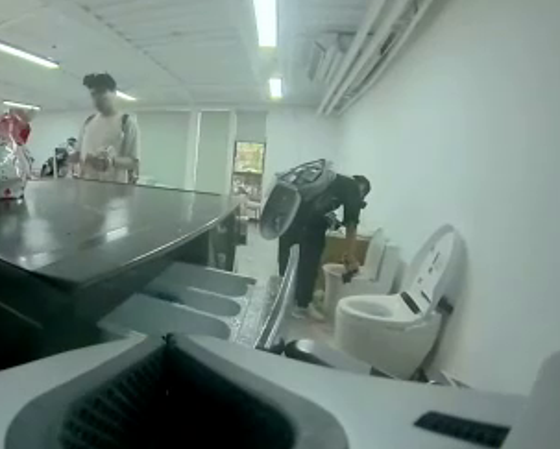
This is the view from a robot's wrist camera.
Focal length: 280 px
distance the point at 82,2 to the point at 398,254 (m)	4.01
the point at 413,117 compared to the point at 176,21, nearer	point at 176,21
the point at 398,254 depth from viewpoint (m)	2.79
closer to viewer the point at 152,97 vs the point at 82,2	point at 82,2
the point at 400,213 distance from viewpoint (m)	3.07
